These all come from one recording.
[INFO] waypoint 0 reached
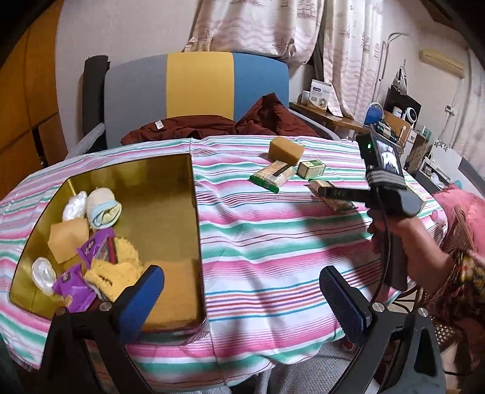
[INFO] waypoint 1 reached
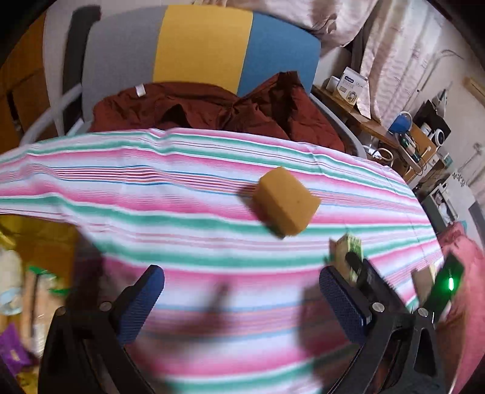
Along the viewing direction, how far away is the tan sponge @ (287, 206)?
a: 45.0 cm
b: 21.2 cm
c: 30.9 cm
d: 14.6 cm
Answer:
b
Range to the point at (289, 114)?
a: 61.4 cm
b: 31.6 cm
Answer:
a
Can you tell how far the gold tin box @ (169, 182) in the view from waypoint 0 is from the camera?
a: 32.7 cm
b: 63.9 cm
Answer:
a
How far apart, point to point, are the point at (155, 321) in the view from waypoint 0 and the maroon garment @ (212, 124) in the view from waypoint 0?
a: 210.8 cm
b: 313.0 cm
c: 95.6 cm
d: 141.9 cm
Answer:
c
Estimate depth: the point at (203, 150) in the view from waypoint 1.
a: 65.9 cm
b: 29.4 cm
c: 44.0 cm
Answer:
b
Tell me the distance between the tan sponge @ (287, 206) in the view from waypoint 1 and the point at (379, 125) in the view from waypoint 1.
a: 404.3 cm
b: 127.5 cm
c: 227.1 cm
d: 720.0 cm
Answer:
b
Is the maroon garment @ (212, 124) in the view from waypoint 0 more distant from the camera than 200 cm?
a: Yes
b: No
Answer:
b
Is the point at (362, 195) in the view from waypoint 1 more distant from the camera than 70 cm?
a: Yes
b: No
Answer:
b
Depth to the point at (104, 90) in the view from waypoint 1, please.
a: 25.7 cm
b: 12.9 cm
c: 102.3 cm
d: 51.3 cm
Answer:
d
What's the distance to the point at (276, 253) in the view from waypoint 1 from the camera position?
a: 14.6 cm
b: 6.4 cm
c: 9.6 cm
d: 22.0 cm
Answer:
d
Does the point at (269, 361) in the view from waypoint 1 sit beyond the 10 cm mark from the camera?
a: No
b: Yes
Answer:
b
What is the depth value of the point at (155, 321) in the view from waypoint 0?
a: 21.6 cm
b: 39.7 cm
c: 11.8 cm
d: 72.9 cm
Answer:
c
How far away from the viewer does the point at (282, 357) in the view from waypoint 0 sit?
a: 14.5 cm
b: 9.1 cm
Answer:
a
